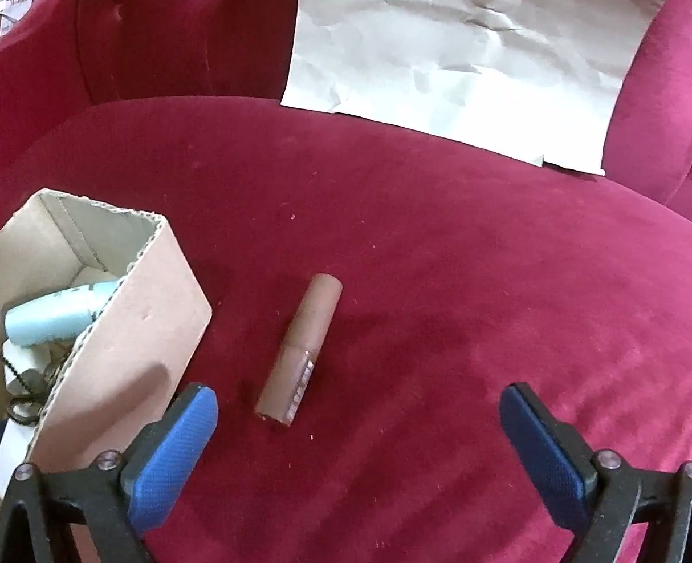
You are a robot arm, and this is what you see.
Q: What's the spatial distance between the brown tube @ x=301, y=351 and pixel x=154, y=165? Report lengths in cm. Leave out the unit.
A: 21.5
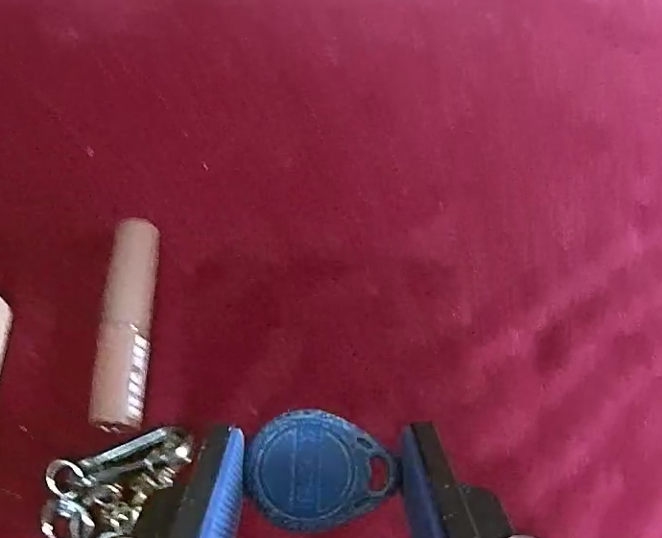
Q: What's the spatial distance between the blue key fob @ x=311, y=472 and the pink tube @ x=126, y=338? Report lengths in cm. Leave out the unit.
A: 9.0
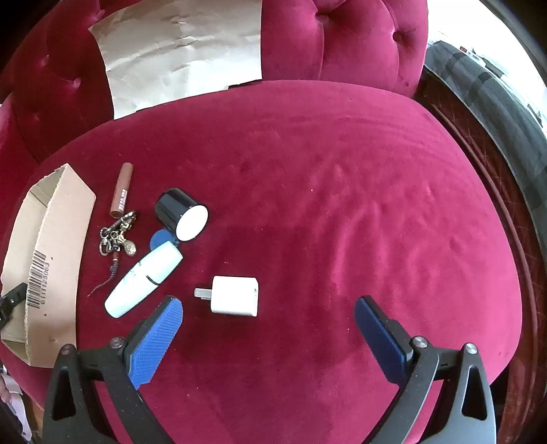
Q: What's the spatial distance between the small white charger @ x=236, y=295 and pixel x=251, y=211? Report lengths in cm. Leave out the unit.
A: 8.2
